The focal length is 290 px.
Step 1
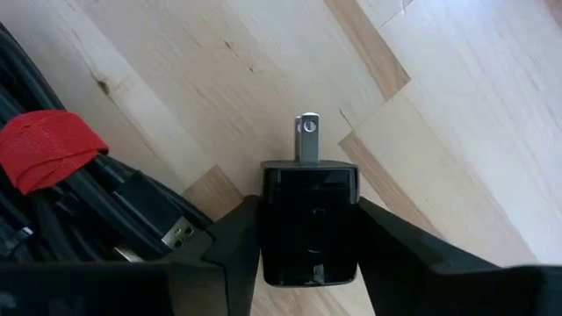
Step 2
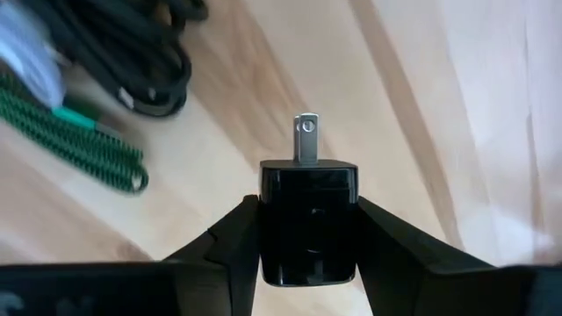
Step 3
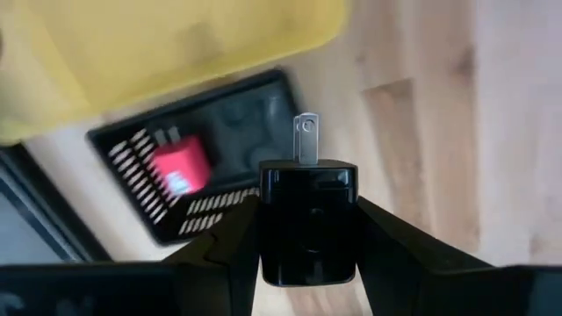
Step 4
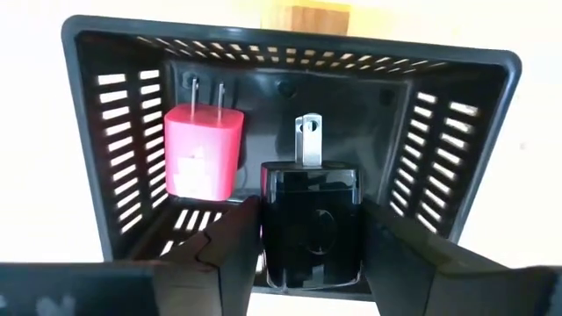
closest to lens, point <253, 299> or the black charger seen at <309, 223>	black charger seen at <309, 223>
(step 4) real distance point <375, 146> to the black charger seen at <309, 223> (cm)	8.9
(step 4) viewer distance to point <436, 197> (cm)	12.8
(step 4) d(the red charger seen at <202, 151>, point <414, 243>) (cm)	9.4
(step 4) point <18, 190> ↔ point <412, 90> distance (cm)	24.4
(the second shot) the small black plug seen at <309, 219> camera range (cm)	8.7
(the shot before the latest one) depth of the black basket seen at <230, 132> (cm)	24.6
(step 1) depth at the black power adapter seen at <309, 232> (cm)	8.7
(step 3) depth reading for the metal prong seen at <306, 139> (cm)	9.5
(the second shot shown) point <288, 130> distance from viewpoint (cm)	16.4
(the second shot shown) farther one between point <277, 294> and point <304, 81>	point <277, 294>
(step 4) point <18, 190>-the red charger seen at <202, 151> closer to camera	red charger seen at <202, 151>
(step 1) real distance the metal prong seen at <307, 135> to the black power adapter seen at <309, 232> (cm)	3.1
